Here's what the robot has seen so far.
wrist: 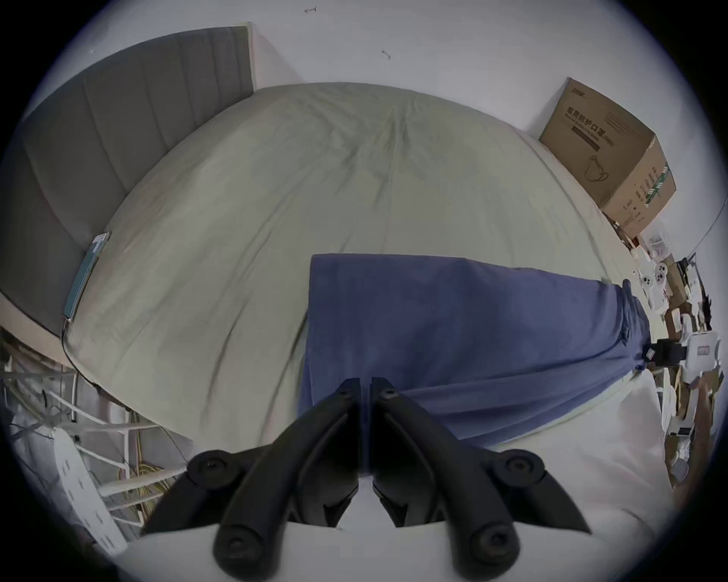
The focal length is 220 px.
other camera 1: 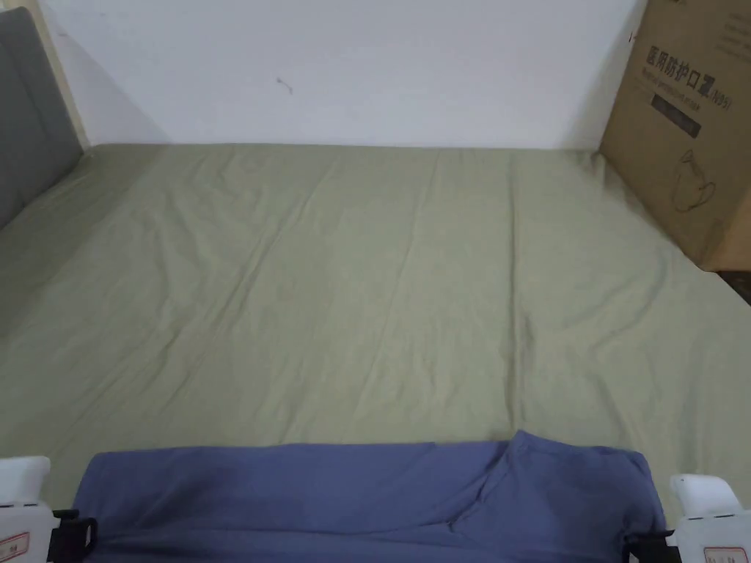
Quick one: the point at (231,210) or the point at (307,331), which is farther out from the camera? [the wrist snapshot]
My answer is the point at (231,210).
